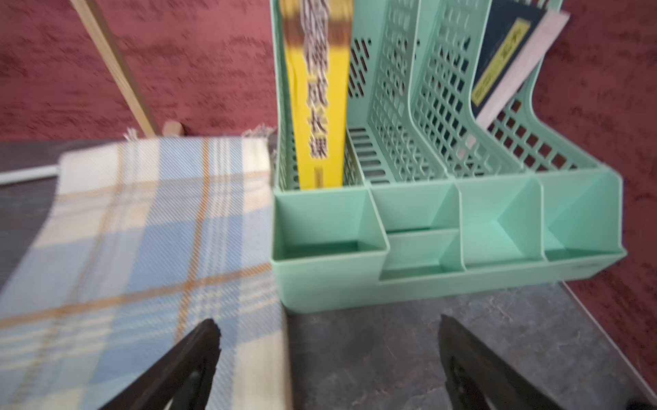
In gripper-forward terms, how far away is the dark book from the tips?
A) 6 inches
B) 10 inches
-> B
Is it a move to the right to line the TCP up with the dark book?
A) Yes
B) No
-> A
